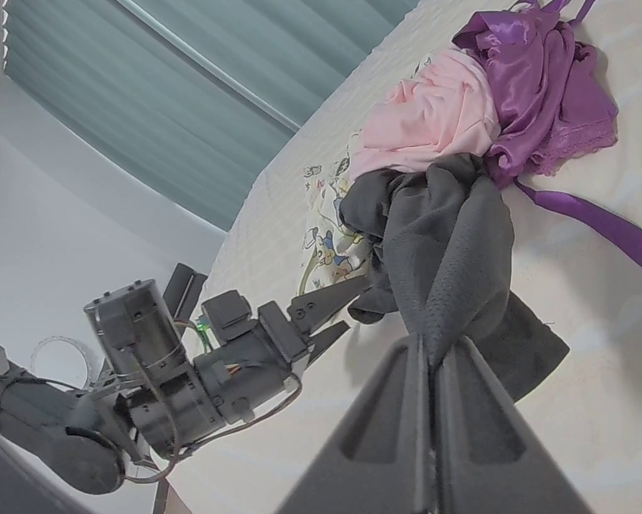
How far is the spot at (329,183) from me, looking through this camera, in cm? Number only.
46

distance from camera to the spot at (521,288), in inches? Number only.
8

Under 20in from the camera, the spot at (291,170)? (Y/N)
N.

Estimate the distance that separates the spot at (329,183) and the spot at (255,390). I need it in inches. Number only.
11

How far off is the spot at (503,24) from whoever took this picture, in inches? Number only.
9

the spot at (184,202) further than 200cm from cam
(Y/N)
Y.

